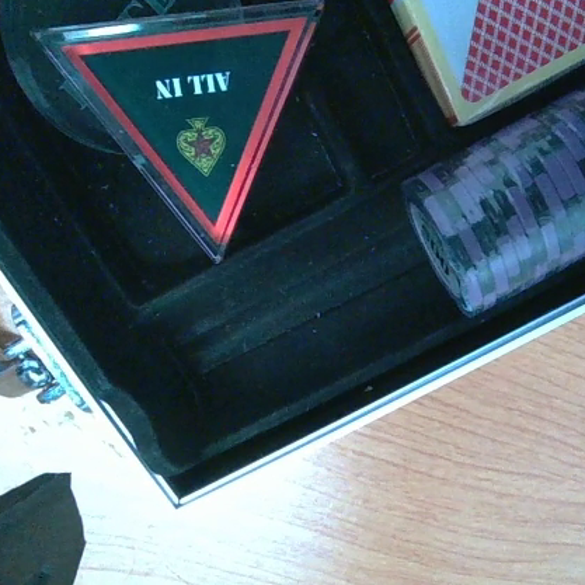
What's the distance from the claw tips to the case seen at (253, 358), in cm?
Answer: 8.2 centimeters, roughly.
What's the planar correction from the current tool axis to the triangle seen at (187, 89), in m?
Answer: It's 0.039 meters to the left and 0.062 meters up.
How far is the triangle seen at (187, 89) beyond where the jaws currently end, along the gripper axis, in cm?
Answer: 7.7 centimeters in the pointing direction.
